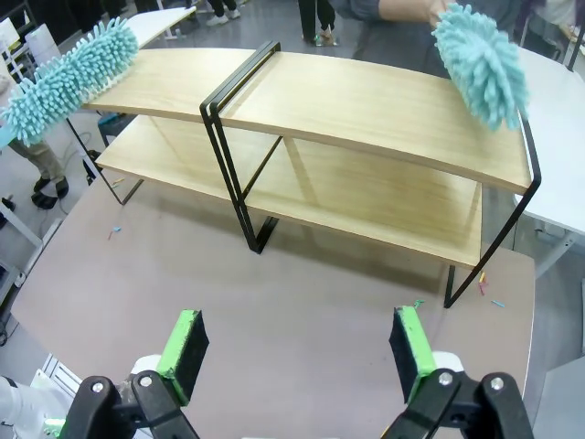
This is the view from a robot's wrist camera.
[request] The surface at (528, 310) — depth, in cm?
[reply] About 53.4 centimetres
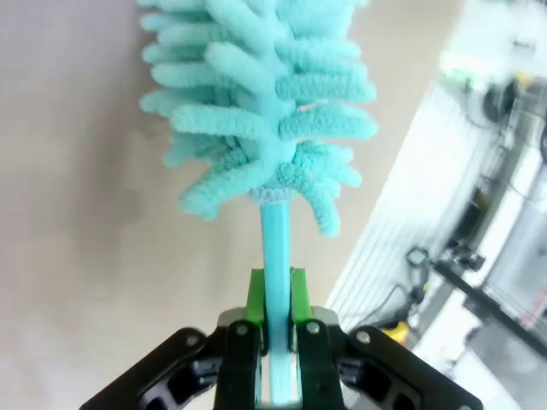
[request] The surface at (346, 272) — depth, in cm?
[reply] About 55.0 centimetres
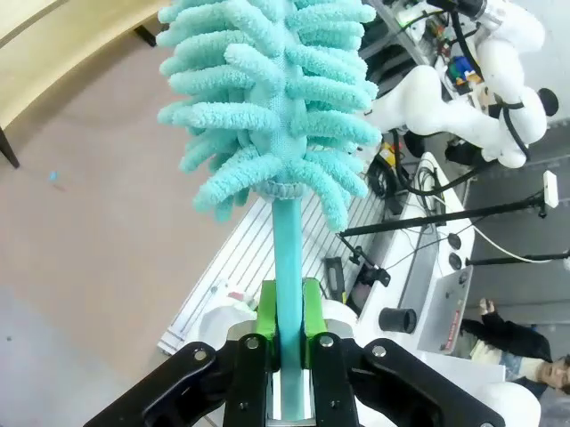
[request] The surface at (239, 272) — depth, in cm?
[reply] About 72.6 centimetres
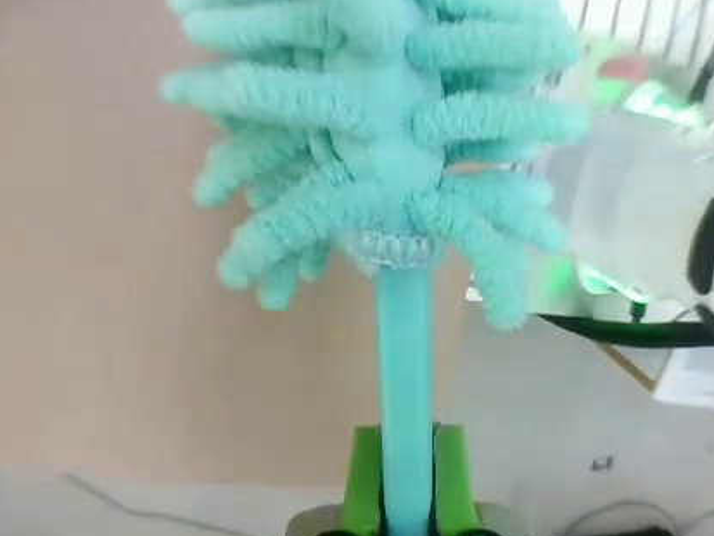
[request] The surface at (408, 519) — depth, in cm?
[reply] About 11.5 centimetres
